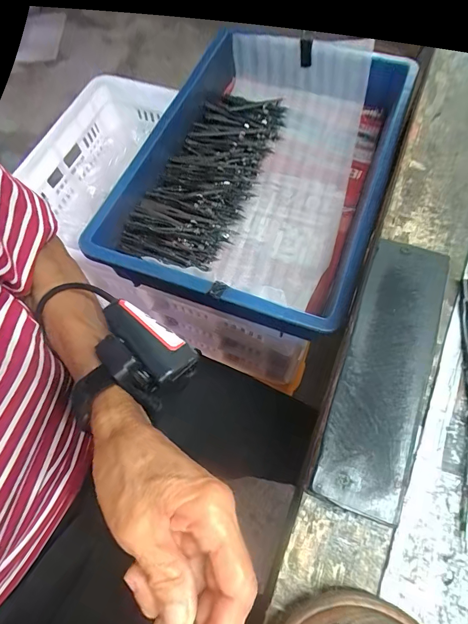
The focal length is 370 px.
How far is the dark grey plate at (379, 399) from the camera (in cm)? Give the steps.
Endpoints: (417, 246), (350, 511)
True size: about 20.4 cm
Size in the image = sqrt((417 - 350)^2 + (511 - 246)^2) = 273 px
Depth = focal length * true size / size in the image = 370 * 20.4 / 273 = 27.6 cm
